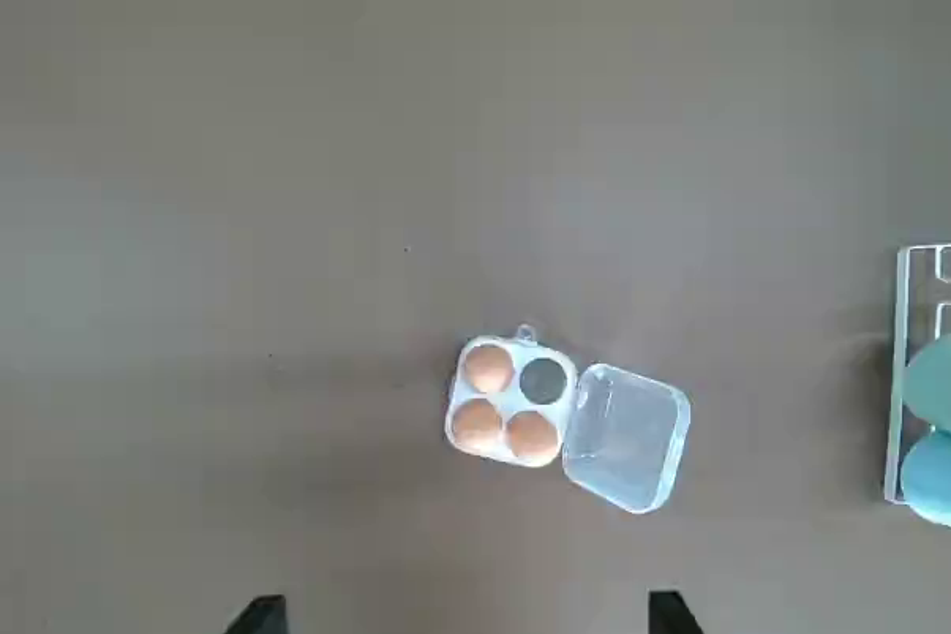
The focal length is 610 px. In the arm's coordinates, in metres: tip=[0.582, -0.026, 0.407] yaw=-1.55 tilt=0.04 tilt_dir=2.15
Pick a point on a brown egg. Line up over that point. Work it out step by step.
Brown egg: at (490, 370)
Where the gripper would land: (515, 386)
Error right in the picture ≈ -0.020 m
Error up in the picture ≈ 0.016 m
Picture right, in the arm's axes = (cos(yaw), sin(yaw)) = (cos(-1.55), sin(-1.55)) = (0.021, -1.000)
Picture up, in the arm's axes = (-sin(yaw), cos(yaw)) = (1.000, 0.021)
Move = error right × picture right + error up × picture up = -0.020 × (0.021, -1.000) + 0.016 × (1.000, 0.021) = (0.016, 0.020) m
Goal = tip + move = (0.582, -0.026) + (0.016, 0.020) = (0.598, -0.006) m
Distance to move = √(0.016² + 0.020²) = 0.026 m
Lined up before the move (within 0.02 m)? 0.026 ≥ 0.02, so no
